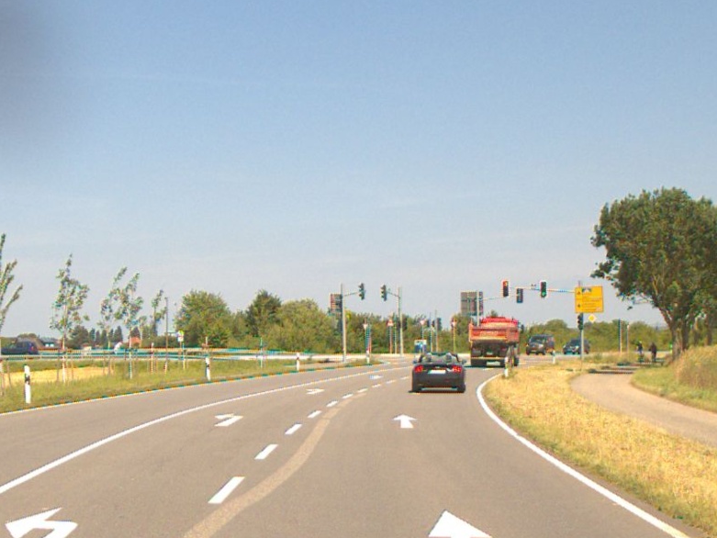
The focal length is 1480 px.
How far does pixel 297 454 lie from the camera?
20.0 metres

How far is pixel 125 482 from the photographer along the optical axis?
1612cm

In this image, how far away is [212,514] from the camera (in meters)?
13.1

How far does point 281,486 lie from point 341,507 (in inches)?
81.3

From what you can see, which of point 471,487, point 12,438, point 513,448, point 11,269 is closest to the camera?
point 471,487

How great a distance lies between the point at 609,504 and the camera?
14.4 m

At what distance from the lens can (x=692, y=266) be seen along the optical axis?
80353 mm

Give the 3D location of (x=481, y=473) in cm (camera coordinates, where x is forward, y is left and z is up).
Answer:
(1784, -147, -233)

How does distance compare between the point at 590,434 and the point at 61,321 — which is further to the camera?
the point at 61,321

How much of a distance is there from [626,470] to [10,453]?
854cm

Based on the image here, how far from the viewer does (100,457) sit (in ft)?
64.1

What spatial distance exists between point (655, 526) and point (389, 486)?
4.02 meters

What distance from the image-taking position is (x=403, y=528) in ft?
39.9

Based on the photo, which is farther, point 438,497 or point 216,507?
point 438,497

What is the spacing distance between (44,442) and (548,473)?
27.7 ft

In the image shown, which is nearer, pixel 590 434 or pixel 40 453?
pixel 40 453

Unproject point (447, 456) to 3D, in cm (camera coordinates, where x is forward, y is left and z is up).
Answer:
(2020, -121, -243)

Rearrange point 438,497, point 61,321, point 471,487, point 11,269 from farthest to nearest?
1. point 61,321
2. point 11,269
3. point 471,487
4. point 438,497

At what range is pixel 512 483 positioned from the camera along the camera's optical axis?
1650cm

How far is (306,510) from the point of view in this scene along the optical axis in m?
13.7

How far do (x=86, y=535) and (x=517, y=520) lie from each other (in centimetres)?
380

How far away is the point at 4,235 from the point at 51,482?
4580 cm

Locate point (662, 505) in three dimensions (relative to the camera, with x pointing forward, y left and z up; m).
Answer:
(14.31, -2.90, -2.16)
